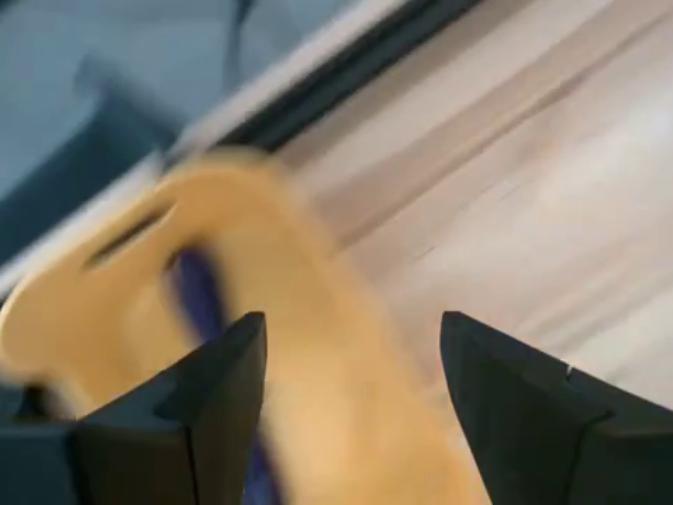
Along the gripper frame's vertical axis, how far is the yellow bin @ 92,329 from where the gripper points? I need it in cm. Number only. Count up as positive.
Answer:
-6.2
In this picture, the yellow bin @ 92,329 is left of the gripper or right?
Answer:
left
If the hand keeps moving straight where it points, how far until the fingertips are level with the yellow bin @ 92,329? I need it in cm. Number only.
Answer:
11.3
